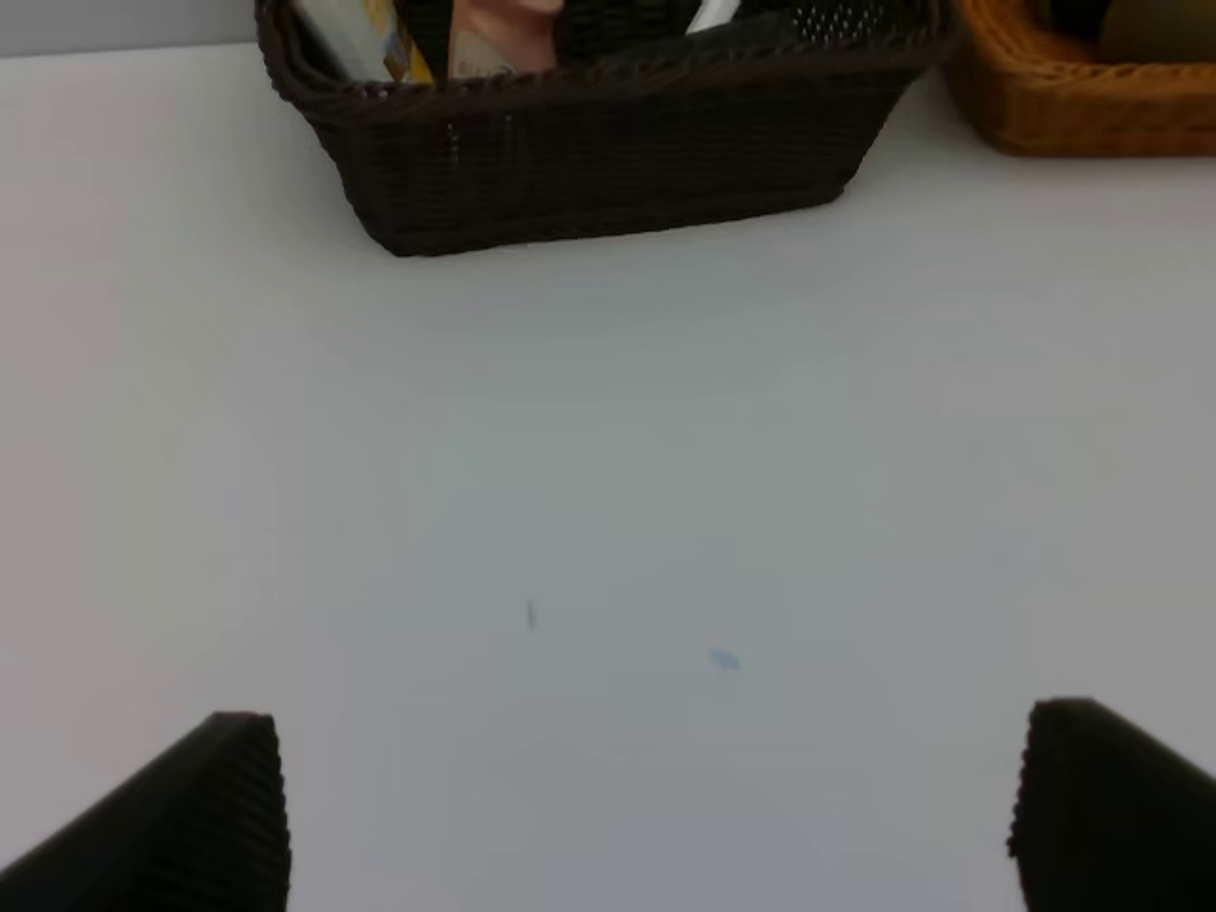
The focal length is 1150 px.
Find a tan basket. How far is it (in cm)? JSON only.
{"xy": [1032, 86], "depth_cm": 44.1}
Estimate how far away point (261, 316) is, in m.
0.41
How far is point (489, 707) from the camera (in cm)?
31.5
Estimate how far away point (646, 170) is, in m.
0.41
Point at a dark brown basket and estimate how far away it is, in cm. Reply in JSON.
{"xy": [669, 137], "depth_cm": 39.7}
